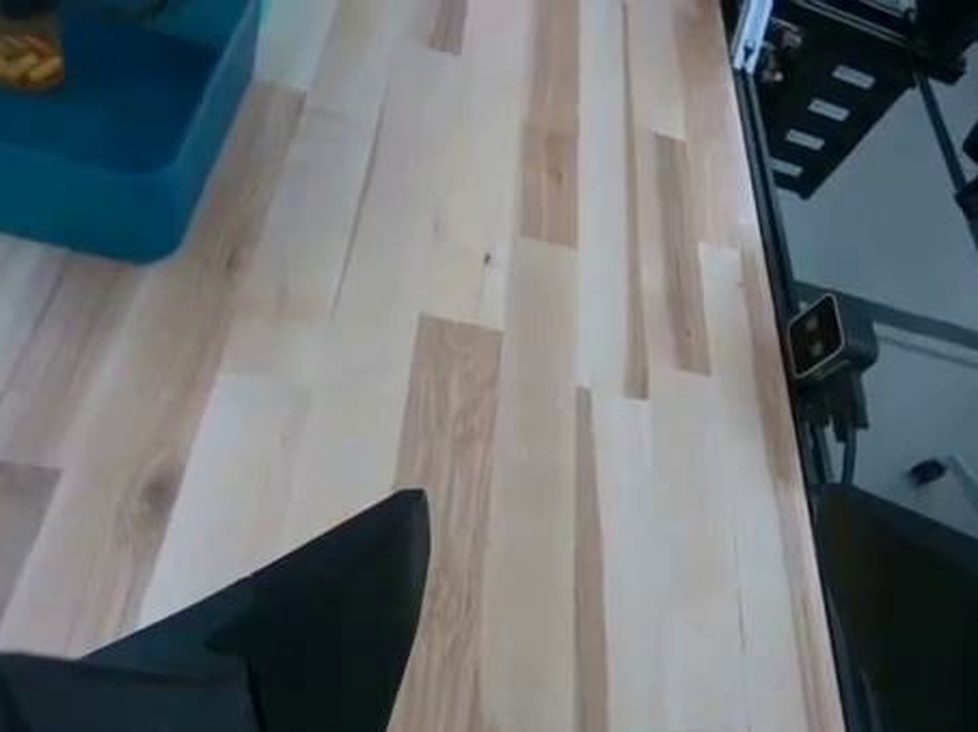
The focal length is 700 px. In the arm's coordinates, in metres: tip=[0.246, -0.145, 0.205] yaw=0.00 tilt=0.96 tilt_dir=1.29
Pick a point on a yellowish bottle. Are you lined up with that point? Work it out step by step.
Yellowish bottle: pixel (9, 50)
Going straight down, the gripper lands at: (389, 710)
Error right in the picture ≈ -0.230 m
Error up in the picture ≈ 0.293 m
Picture right, in the arm's axes = (cos(yaw), sin(yaw)) = (cos(0.00), sin(0.00)) = (1.000, 0.000)
Picture up, in the arm's axes = (-sin(yaw), cos(yaw)) = (0.000, 1.000)
Move = error right · picture right + error up · picture up = -0.230 · (1.000, 0.000) + 0.293 · (0.000, 1.000) = (-0.230, 0.293) m
New position = tip + move = (0.246, -0.145) + (-0.230, 0.293) = (0.016, 0.148) m
Distance to move = √((-0.230)² + 0.293²) = 0.372 m
Lined up (within 0.02 m)? 0.372 ≥ 0.02, so no
